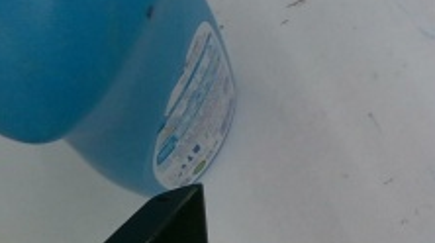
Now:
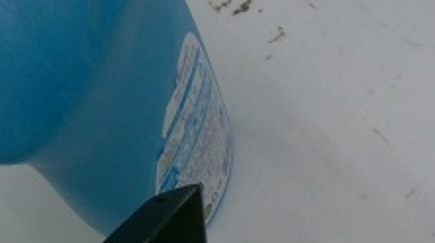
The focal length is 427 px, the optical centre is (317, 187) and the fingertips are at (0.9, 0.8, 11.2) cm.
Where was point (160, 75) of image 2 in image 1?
[168, 69]
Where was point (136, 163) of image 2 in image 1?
[138, 140]
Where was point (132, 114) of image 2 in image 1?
[139, 103]
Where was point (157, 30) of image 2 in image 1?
[170, 34]
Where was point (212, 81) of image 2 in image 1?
[221, 55]
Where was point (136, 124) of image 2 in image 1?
[142, 110]
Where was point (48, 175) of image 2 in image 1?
[69, 142]
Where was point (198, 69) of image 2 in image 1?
[208, 51]
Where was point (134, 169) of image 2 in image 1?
[136, 142]
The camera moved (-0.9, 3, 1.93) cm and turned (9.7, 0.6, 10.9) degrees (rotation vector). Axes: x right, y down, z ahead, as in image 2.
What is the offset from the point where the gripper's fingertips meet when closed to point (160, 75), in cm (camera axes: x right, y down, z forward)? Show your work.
Match in image 1: (168, 69)
Lens distortion: small
With the camera's turn undone = (168, 69) rotated by (-9.7, -0.6, -10.9) degrees = (154, 173)
Shift in y = 173 - 75 = 98 px
Pixels from centre = 173 - 187 = -14 px
Depth = (focal length · move down - pixels from centre · move ahead) / shift = (427 · 3 - (-14) · 1.93) / 98 = (1281 - (-27.02)) / 98 = 1308.02 / 98 = 13.3 cm
Right of the camera = (x - centre x) · depth / focal length = (160 - 317) · 13.3 / 427 = -4.9 cm
Down from the camera = (y - centre y) · depth / focal length = (75 - 187) · 13.3 / 427 = -3.5 cm
Offset = (right, down, depth) - fingertips = (-4.9, -3.5, 13.3) - (0.9, 0.8, 11.2) = (-5.8, -4.3, 2.1) cm
Between the fingers? no
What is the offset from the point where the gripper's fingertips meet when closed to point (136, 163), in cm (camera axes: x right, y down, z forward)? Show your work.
Match in image 1: (138, 140)
Lens distortion: small
With the camera's turn undone = (138, 140) rotated by (-9.7, -0.6, -10.9) degrees = (133, 247)
Shift in y = 247 - 163 = 84 px
Pixels from centre = 247 - 187 = 60 px
Depth = (focal length · move down - pixels from centre · move ahead) / shift = (427 · 3 - 60 · 1.93) / 84 = (1281 - 115.8) / 84 = 1165.2 / 84 = 13.9 cm
Right of the camera = (x - centre x) · depth / focal length = (136 - 317) · 13.9 / 427 = -5.9 cm
Down from the camera = (y - centre y) · depth / focal length = (163 - 187) · 13.9 / 427 = -0.8 cm
Offset = (right, down, depth) - fingertips = (-5.9, -0.8, 13.9) - (0.9, 0.8, 11.2) = (-6.8, -1.6, 2.7) cm
Between the fingers? no
